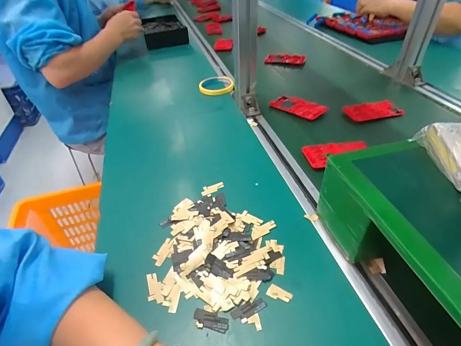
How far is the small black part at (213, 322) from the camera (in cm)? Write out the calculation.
Endpoints: (193, 317), (228, 326)
Actual span ≈ 4.0 cm
Apparent span = √((228 − 193)² + (326 − 317)²) = 36 px
Focal length ≈ 280 px
Distance from the camera = focal length × actual span / apparent span = 280 × 4.0 / 36 = 31.1 cm
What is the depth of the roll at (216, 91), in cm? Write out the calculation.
Endpoints: (198, 88), (234, 83)
Actual span ≈ 9.6 cm
Apparent span = √((234 − 198)² + (88 − 83)²) = 36 px
Distance from the camera = focal length × actual span / apparent span = 280 × 9.6 / 36 = 74.7 cm
